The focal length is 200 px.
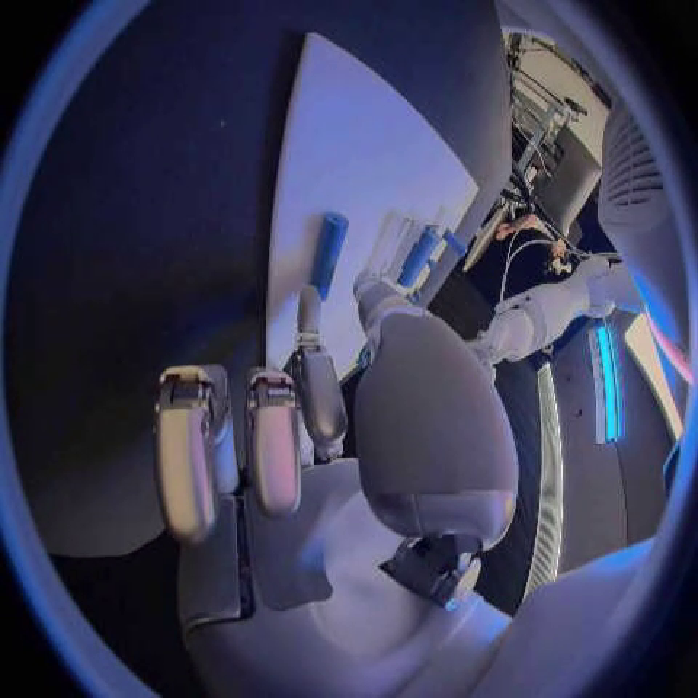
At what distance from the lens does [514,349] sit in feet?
1.060

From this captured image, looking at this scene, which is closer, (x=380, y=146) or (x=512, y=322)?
(x=380, y=146)

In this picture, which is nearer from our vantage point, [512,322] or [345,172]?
[345,172]

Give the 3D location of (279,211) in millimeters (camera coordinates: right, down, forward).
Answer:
(-32, -55, 86)

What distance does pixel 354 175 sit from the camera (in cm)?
10.0

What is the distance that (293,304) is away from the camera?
14.2 centimetres

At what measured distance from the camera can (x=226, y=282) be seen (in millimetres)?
94

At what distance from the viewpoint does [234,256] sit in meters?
0.088

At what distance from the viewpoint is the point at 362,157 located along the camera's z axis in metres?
0.095

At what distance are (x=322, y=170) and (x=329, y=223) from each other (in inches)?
0.93

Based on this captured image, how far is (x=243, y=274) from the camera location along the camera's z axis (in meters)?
0.099

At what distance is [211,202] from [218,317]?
56mm

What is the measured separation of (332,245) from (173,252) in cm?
8.3

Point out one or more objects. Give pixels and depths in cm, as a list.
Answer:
- blue peg (330, 249): 10.9 cm

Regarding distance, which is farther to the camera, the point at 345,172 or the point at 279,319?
the point at 279,319

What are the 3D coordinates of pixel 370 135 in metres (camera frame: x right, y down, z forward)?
(0.015, -0.098, 0.087)

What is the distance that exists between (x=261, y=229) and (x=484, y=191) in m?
0.469

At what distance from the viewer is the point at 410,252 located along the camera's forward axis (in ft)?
0.634
